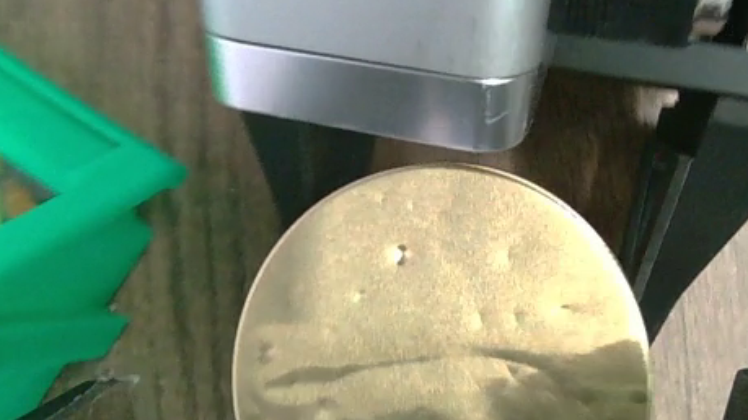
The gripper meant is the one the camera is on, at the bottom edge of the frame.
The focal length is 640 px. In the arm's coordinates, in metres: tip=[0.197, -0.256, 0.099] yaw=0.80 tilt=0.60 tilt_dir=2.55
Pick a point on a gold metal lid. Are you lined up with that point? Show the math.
Gold metal lid: pixel (440, 365)
Going straight down, the gripper lands at: (447, 389)
Gap right in the picture ≈ -0.001 m
Gap up in the picture ≈ 0.004 m
Picture right, in the arm's axes = (cos(yaw), sin(yaw)) = (cos(0.80), sin(0.80)) = (0.697, 0.717)
Picture up, in the arm's axes = (-sin(yaw), cos(yaw)) = (-0.717, 0.697)
Move = gap right × picture right + gap up × picture up = -0.001 × (0.697, 0.717) + 0.004 × (-0.717, 0.697) = (-0.004, 0.002) m
Target = tip + move = (0.197, -0.256) + (-0.004, 0.002) = (0.193, -0.254) m
Length of the move = √((-0.004)² + 0.002²) = 0.004 m
Lined up (within 0.02 m)? 0.004 < 0.02, so yes
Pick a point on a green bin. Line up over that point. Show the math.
Green bin: pixel (59, 212)
Going straight down, the gripper lands at: (447, 389)
Gap right in the picture ≈ -0.092 m
Gap up in the picture ≈ 0.036 m
Picture right, in the arm's axes = (cos(yaw), sin(yaw)) = (cos(0.80), sin(0.80)) = (0.697, 0.717)
Picture up, in the arm's axes = (-sin(yaw), cos(yaw)) = (-0.717, 0.697)
Move = gap right × picture right + gap up × picture up = -0.092 × (0.697, 0.717) + 0.036 × (-0.717, 0.697) = (-0.090, -0.041) m
Target = tip + move = (0.197, -0.256) + (-0.090, -0.041) = (0.107, -0.297) m
Length of the move = √((-0.090)² + (-0.041)²) = 0.099 m
Lined up before moving (within 0.02 m)? 0.099 ≥ 0.02, so no
